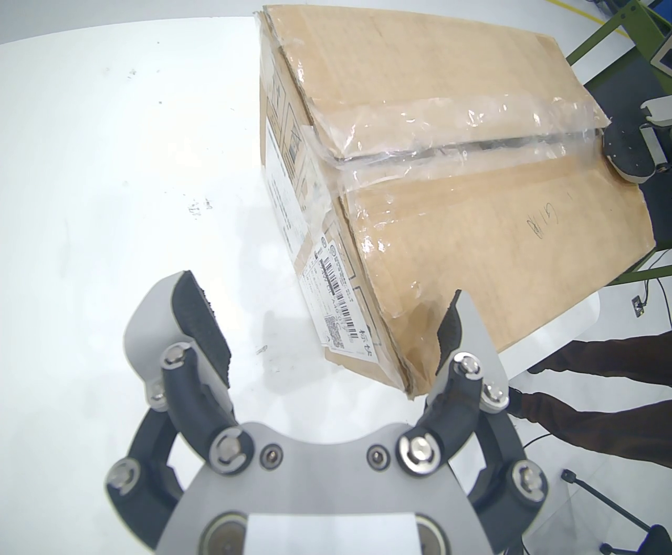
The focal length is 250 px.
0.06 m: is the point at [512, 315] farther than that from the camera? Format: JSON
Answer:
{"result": true}
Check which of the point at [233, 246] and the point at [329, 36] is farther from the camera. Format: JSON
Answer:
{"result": "point at [233, 246]"}
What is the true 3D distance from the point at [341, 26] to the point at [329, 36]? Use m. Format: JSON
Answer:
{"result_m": 0.013}
